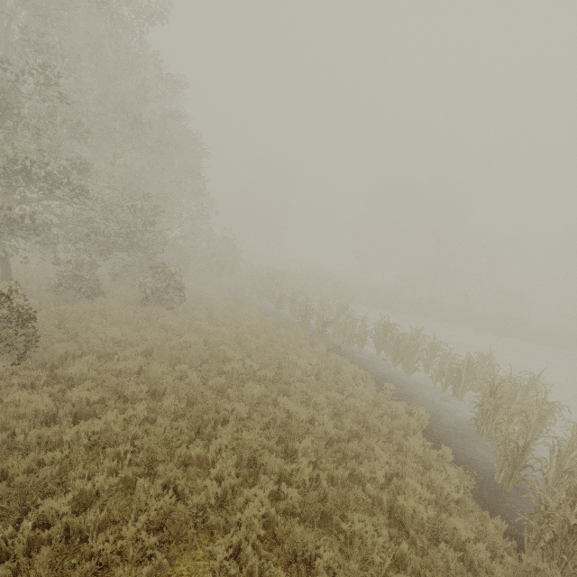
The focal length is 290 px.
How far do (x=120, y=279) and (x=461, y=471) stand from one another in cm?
1914

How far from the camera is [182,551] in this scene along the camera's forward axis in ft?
14.1

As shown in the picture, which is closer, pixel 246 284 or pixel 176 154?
pixel 176 154

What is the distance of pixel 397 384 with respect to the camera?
452 inches

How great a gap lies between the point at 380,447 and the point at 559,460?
3622 millimetres

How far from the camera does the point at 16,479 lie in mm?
4191

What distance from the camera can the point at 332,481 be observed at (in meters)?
5.91

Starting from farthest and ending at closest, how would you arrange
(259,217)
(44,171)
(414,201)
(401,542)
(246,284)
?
(259,217) > (414,201) > (246,284) > (44,171) > (401,542)

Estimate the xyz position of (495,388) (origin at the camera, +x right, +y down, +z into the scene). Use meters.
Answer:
(6.14, 2.96, 8.56)

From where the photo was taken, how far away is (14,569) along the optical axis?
3.66 meters

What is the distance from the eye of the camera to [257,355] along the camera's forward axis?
1094 cm

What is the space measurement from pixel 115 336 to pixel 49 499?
6.25 m

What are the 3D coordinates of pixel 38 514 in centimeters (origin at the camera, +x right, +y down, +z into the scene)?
(-354, 320, 409)

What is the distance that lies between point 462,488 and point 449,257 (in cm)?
2939

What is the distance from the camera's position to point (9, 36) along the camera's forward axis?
11.9m

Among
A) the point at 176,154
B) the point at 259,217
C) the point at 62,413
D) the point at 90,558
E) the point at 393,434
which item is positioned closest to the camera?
the point at 90,558

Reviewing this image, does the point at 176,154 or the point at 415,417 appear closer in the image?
the point at 415,417

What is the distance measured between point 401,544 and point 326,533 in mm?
1210

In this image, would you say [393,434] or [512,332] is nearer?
[393,434]

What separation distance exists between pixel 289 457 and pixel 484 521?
12.8ft

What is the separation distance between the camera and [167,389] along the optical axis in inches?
302
